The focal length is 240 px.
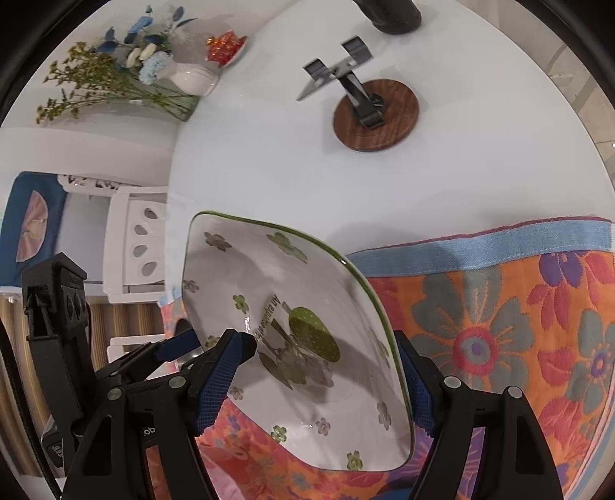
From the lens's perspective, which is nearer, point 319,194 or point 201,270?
point 201,270

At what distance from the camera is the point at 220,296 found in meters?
0.18

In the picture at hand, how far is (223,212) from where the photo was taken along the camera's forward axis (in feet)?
1.13

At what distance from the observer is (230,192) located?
33.6 cm

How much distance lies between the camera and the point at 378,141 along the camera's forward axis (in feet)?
0.60

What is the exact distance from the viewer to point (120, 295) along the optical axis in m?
0.48

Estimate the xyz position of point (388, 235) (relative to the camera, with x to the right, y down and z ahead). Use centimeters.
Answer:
(6.4, -2.9, 18.1)

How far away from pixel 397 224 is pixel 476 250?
0.07m

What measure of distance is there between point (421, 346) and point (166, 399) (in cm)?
16.0

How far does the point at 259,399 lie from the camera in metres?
0.19

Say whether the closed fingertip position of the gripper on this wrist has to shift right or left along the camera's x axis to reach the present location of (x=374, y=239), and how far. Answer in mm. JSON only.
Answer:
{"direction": "right", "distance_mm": 53}

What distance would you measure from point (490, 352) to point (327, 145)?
24.0cm

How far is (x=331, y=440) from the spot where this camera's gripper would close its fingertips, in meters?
0.09

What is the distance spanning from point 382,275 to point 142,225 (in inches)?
26.98

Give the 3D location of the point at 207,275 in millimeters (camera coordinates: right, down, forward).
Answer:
(-76, 2, 166)

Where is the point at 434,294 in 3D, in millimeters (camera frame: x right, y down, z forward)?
(88, 16, 150)

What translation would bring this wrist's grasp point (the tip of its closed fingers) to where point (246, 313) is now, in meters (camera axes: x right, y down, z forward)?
(-0.049, -0.005, 0.047)

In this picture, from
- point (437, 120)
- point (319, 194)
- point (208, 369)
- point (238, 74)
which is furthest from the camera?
point (238, 74)

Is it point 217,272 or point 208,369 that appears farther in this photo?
point 217,272

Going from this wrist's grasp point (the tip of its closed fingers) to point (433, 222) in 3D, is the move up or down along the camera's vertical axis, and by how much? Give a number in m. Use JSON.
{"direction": "up", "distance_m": 0.074}

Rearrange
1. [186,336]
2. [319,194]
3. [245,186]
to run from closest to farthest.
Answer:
[186,336] → [319,194] → [245,186]

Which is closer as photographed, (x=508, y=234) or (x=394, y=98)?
(x=508, y=234)

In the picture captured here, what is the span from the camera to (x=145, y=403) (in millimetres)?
63

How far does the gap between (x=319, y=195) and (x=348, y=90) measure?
0.357 feet

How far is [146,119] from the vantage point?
49.9 cm

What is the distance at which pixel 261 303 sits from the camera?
0.16 meters

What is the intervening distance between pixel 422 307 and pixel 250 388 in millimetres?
165
